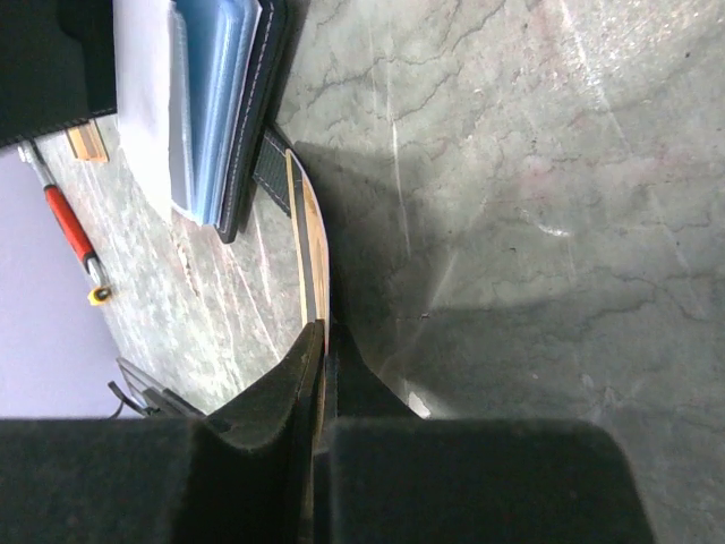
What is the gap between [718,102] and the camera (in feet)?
0.203

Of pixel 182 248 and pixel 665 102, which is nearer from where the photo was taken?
pixel 665 102

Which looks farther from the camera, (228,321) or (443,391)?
(228,321)

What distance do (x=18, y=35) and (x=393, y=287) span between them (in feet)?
0.443

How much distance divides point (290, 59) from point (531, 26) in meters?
0.069

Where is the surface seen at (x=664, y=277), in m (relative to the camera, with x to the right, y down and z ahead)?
(0.046, 0.001, 0.075)

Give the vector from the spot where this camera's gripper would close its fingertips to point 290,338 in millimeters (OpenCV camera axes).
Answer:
(-19, 9, 47)

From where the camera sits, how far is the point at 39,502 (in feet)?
0.096

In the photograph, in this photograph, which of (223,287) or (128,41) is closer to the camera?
(128,41)

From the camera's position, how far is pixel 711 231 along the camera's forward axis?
0.068m

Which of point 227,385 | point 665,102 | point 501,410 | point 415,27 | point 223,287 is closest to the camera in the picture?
point 665,102

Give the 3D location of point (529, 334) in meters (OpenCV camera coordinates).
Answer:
(0.034, 0.013, 0.101)

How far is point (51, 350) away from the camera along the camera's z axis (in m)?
0.688

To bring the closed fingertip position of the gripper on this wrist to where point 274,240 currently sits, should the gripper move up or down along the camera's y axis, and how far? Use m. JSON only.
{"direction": "up", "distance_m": 0.029}

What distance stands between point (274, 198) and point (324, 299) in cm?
3.7

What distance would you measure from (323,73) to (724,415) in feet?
0.342

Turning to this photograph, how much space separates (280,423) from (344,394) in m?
0.018

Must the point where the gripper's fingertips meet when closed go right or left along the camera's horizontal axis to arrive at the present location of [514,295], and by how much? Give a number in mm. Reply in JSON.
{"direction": "right", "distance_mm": 40}

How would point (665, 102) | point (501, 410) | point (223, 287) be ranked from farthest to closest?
point (223, 287) → point (501, 410) → point (665, 102)

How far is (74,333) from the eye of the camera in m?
0.705

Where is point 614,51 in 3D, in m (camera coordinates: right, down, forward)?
(0.035, -0.031, 0.069)

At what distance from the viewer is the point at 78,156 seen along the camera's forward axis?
343 mm

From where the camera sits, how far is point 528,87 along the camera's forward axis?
3.15 inches

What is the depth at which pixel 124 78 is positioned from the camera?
0.542 ft

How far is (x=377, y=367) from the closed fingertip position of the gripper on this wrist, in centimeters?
1.9

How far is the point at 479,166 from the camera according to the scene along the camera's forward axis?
0.307 ft

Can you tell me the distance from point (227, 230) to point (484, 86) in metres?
0.117
